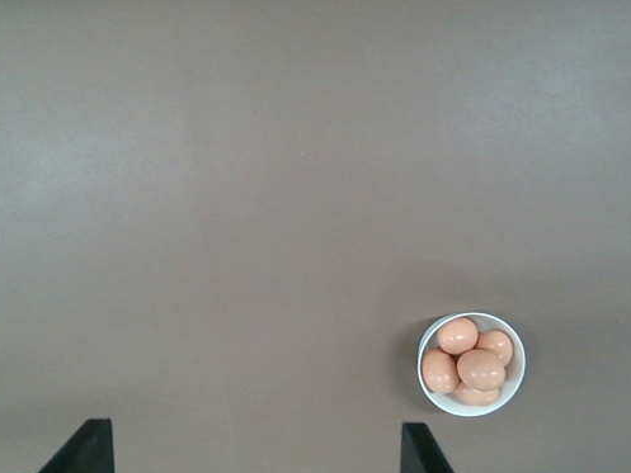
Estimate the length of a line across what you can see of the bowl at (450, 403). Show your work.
Physical size ~ 11.5 cm
Edges: (471, 312), (471, 416)
Apparent size = 416 - 312 = 104 px
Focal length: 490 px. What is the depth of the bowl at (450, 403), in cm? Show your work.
Distance from the camera = focal length * physical size / apparent size = 490 * 11.5 / 104 = 54.2 cm
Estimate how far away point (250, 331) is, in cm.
58.2
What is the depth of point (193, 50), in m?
0.545
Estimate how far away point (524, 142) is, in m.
0.553
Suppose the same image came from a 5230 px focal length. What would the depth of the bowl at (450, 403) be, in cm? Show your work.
Distance from the camera = focal length * physical size / apparent size = 5230 * 11.5 / 104 = 578.3 cm
